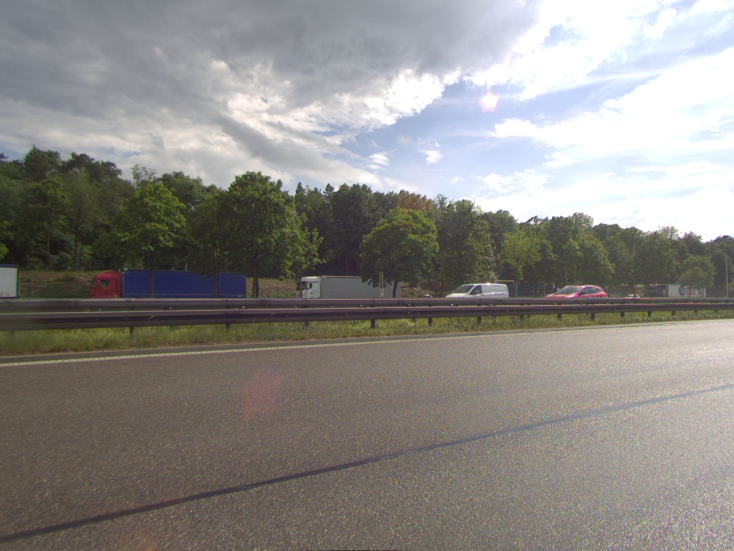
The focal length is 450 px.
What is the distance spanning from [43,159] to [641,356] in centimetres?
8541

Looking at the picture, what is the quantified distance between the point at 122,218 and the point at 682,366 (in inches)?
1341

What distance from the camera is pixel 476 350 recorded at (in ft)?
30.4

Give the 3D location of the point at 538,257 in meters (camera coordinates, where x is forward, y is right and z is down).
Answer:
(68.23, 25.70, -2.57)

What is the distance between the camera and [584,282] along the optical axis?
6464 centimetres

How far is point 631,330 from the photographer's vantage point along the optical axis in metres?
13.6

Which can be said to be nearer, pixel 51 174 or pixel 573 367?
pixel 573 367

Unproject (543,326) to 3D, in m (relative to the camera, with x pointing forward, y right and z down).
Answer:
(15.09, 5.85, 1.62)

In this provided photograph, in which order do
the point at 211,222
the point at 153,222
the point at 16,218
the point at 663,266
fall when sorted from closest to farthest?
the point at 153,222 → the point at 211,222 → the point at 16,218 → the point at 663,266

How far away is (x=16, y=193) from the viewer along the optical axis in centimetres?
5824

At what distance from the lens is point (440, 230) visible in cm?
5600

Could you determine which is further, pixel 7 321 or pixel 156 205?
pixel 156 205

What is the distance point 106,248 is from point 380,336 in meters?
27.7

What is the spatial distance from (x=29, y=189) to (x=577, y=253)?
7302 cm

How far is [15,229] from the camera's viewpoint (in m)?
61.1

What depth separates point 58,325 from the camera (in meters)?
8.48

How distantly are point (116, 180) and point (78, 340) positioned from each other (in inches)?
2336

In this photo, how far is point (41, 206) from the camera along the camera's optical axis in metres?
56.8

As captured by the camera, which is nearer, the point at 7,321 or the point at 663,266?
the point at 7,321

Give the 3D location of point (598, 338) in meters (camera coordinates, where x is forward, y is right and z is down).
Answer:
(11.63, 5.91, 1.54)

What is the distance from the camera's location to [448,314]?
15.9m

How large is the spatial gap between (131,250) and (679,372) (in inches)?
1376

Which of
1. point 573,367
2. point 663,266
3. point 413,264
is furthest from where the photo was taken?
point 663,266
